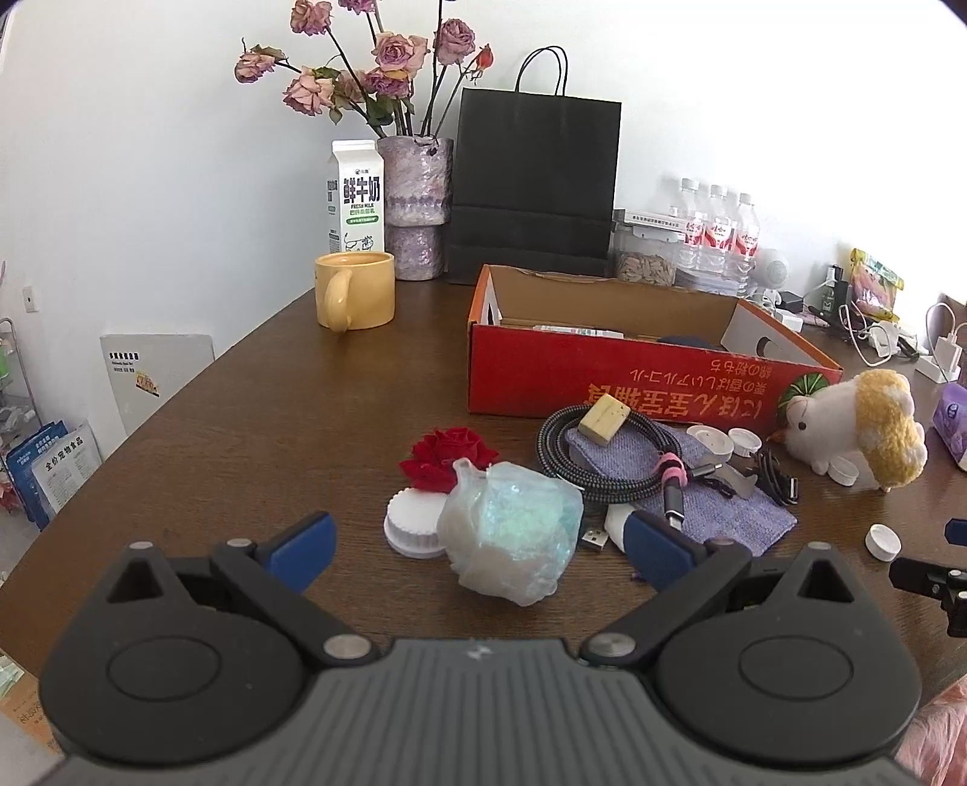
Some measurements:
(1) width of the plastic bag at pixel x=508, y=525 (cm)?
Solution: roughly 5.5 centimeters
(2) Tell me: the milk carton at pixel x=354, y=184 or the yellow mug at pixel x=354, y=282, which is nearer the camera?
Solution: It looks like the yellow mug is nearer.
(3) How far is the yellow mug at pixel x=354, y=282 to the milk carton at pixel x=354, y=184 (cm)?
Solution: Roughly 23.2 centimeters.
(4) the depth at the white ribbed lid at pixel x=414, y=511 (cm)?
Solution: I'd say 22.1 centimeters.
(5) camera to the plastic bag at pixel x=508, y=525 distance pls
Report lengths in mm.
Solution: The plastic bag at pixel x=508, y=525 sits about 170 millimeters away.
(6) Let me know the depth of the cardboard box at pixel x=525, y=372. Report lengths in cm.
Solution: The cardboard box at pixel x=525, y=372 sits about 31.9 centimeters away.
